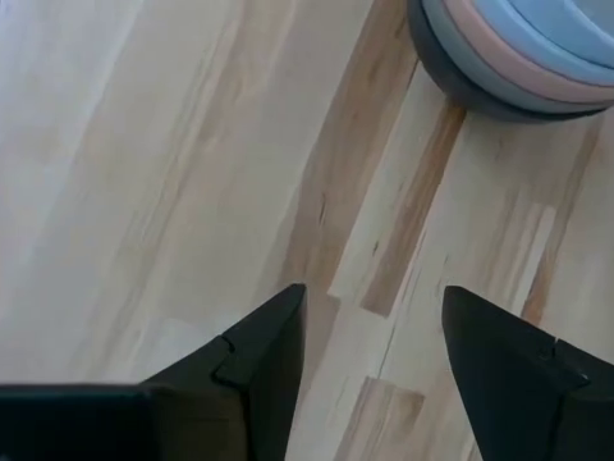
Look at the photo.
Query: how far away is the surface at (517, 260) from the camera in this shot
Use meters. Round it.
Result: 0.28 meters or so.
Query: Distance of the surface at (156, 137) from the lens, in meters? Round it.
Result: That's 0.27 meters.
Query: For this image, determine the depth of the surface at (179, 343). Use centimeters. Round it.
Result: It's roughly 27 centimeters from the lens.
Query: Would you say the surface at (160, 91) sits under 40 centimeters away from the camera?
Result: yes
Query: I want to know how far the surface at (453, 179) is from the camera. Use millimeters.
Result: 276 millimeters from the camera.
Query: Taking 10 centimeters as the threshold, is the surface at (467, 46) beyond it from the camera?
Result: yes
